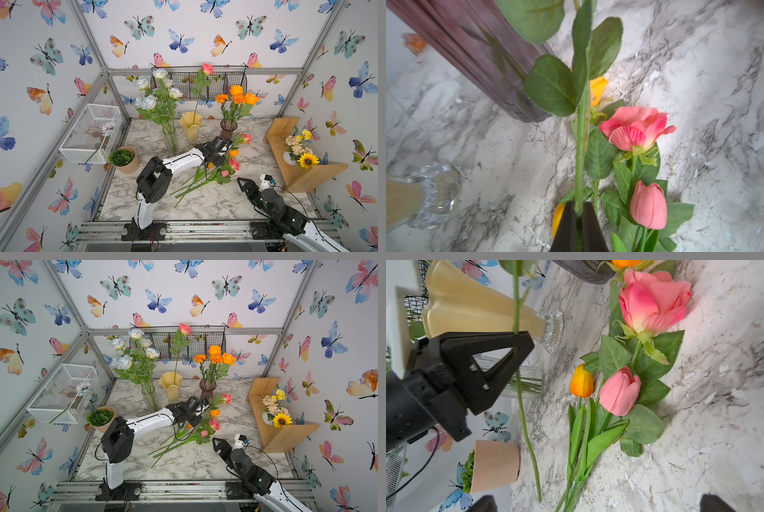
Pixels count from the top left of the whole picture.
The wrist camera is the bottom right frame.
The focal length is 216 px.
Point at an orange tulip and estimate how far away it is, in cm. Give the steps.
Position in the image: (581, 381)
Opposite edges: (578, 396), (587, 371)
Size in the image = √((587 − 578)² + (396 − 371)²) = 27 px
Actual size ≈ 3.5 cm
Distance from the camera = focal length × actual size / size in the image = 216 × 3.5 / 27 = 28.0 cm
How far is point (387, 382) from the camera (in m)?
0.165
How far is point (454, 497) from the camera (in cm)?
69.7
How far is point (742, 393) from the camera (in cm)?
15.1
